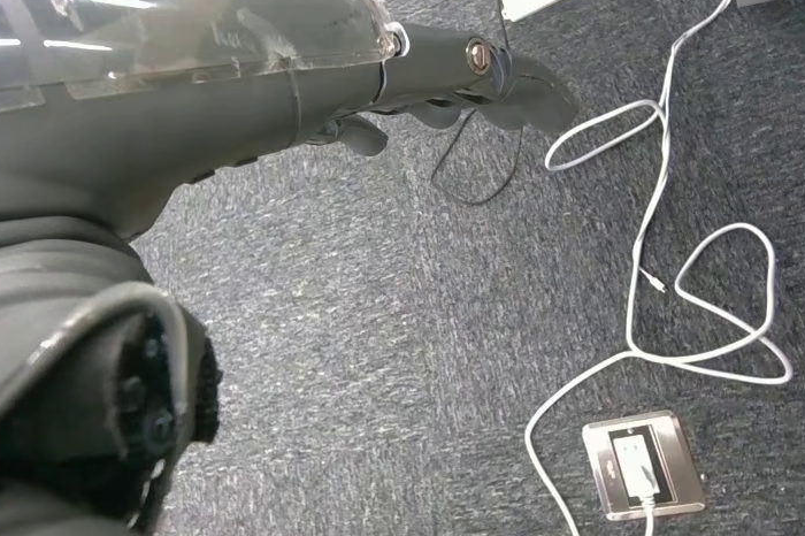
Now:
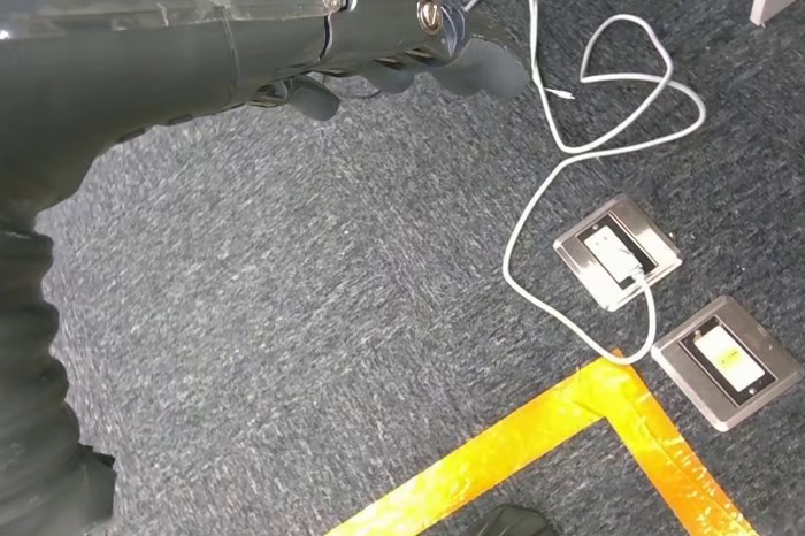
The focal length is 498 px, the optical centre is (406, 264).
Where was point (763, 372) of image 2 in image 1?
out of view
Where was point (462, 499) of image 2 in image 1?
out of view
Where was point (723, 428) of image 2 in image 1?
out of view
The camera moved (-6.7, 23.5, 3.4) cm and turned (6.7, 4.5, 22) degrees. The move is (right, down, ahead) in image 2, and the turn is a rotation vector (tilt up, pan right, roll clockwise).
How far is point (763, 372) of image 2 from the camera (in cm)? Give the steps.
Same point in image 1: out of view, so can't triangulate
Depth: about 59.4 cm
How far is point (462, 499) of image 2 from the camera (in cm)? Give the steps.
Same point in image 1: out of view, so can't triangulate
Depth: about 66.4 cm
